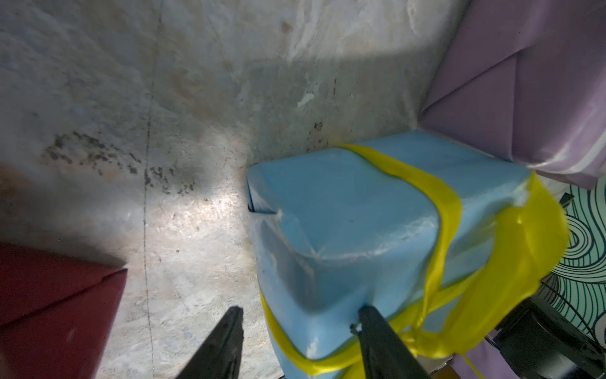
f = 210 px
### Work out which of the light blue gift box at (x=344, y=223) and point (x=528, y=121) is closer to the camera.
light blue gift box at (x=344, y=223)

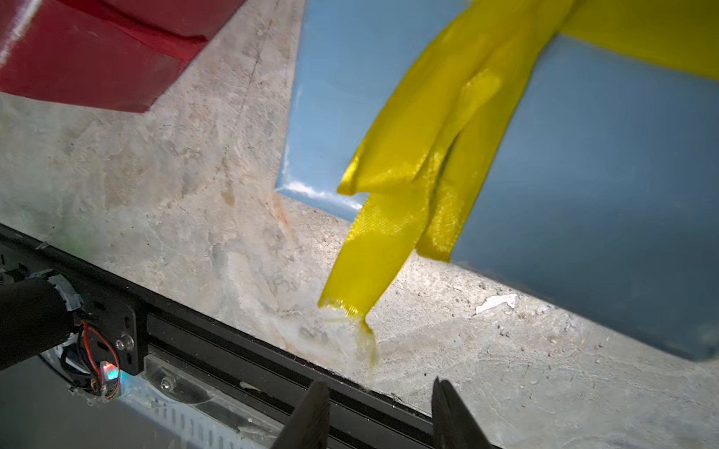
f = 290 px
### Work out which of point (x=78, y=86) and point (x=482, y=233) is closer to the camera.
point (x=482, y=233)

